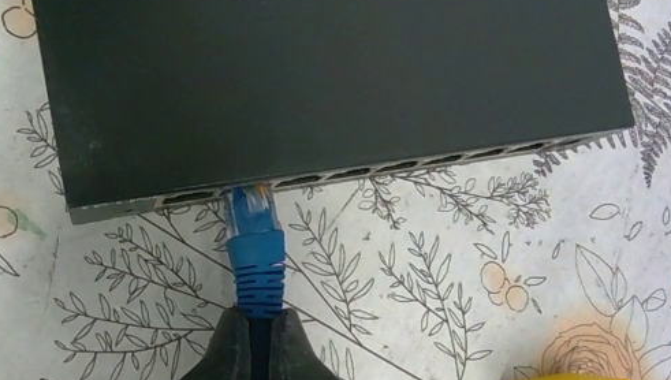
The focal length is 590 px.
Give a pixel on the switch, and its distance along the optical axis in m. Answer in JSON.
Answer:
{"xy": [323, 52], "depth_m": 0.150}

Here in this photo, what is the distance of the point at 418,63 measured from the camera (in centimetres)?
15.9

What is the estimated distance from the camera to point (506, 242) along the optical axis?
0.190 meters

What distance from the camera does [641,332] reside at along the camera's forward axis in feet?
0.666

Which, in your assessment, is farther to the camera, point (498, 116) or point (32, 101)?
point (498, 116)

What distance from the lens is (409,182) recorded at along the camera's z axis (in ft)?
0.594

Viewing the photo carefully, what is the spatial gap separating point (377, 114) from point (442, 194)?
0.044 meters

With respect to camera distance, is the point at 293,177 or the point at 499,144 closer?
the point at 293,177

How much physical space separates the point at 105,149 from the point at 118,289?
37 millimetres

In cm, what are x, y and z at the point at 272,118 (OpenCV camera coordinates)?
(-1.5, -1.7, 14.2)

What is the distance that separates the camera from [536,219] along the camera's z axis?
0.196m

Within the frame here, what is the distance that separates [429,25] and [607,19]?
2.29 inches

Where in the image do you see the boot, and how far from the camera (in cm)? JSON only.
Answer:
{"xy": [256, 272], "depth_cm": 13.4}

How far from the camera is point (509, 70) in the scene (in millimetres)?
169

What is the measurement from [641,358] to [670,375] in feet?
0.043

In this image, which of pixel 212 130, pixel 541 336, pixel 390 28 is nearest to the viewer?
pixel 212 130

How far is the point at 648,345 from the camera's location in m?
0.203

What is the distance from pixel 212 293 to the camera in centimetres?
15.2

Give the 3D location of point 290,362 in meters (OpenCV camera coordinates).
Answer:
(-0.008, 0.030, 0.102)
